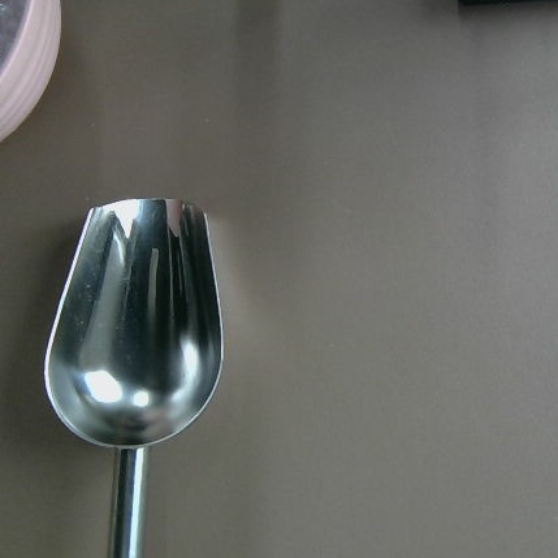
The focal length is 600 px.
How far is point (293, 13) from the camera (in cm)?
38.8
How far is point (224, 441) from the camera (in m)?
0.37
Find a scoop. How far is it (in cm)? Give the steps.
Location: (138, 344)
Edge pixels: (44, 370), (201, 411)
Apparent size = √((201 − 44)² + (411 − 370)²) = 162 px
Actual size ≈ 9.1 cm
Depth = focal length × actual size ÷ apparent size = 600 × 9.1 ÷ 162 = 33.7 cm
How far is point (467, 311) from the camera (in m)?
0.38
